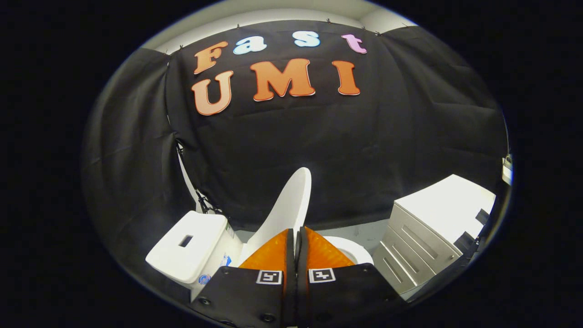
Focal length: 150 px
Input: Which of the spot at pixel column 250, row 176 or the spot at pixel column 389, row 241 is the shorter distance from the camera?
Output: the spot at pixel column 389, row 241
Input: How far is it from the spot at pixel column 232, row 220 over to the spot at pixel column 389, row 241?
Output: ~1225 mm
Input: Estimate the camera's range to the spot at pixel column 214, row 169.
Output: ~987 mm
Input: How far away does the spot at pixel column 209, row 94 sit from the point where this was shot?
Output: ~759 mm
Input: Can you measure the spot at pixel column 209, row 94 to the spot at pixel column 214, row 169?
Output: ~644 mm
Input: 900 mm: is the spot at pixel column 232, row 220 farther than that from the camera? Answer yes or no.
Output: yes
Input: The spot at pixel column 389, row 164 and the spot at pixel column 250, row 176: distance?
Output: ~1086 mm
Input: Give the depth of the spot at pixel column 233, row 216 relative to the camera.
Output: ~1145 mm
